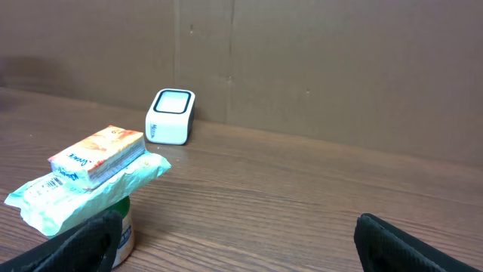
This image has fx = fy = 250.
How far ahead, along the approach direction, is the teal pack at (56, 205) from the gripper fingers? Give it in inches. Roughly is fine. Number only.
4

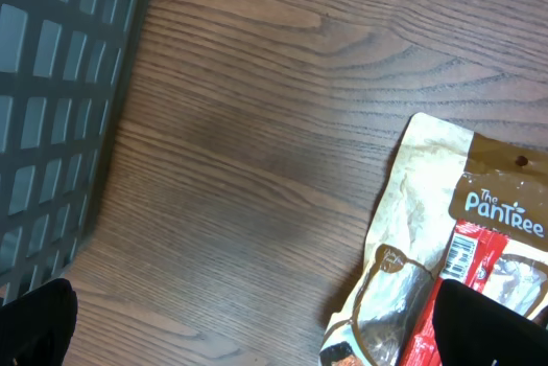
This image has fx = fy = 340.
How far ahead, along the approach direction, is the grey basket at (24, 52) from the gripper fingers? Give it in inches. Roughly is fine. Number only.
3

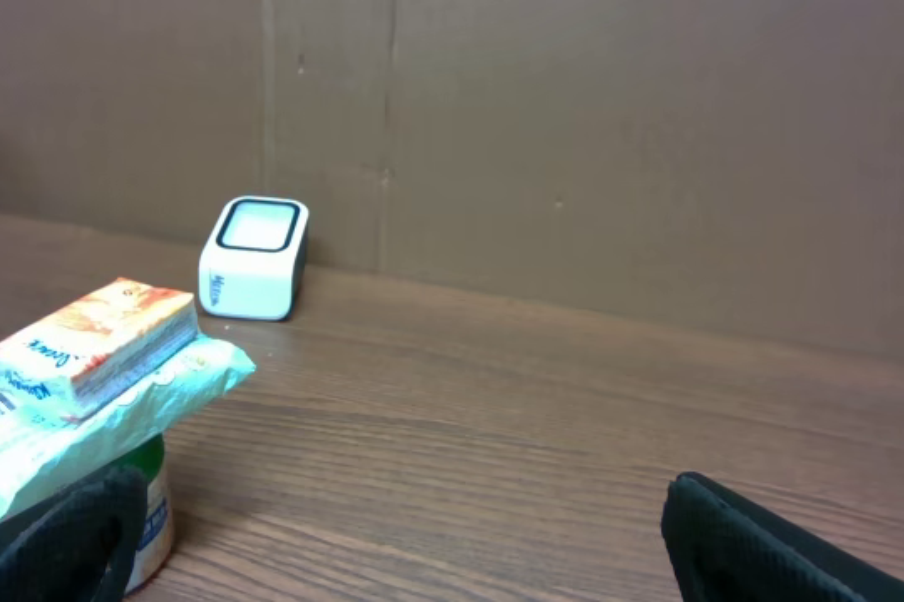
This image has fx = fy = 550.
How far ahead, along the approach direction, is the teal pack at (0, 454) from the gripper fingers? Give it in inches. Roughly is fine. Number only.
3

